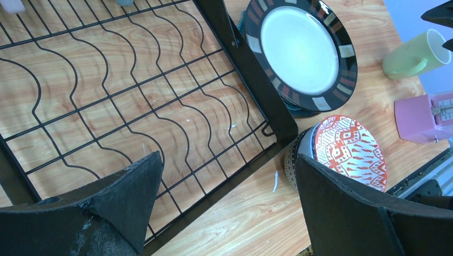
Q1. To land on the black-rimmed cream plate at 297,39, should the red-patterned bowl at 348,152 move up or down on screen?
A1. up

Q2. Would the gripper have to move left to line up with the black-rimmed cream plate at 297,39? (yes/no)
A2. no

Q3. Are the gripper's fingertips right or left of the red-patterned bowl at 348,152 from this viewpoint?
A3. left

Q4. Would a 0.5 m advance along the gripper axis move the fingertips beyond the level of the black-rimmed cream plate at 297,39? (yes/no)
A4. yes

